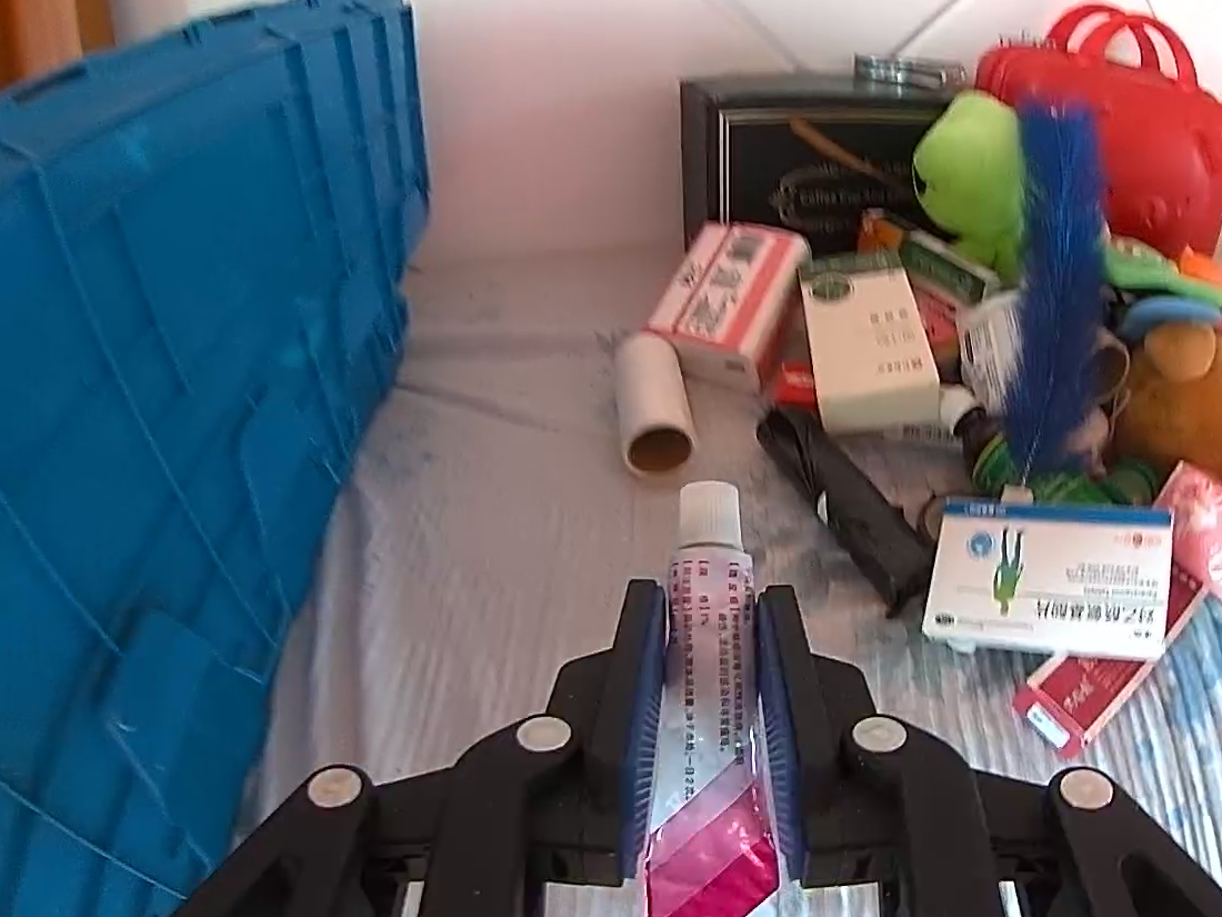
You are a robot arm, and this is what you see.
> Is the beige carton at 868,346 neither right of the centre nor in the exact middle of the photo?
No.
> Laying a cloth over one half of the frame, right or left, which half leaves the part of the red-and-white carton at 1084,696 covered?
Right.
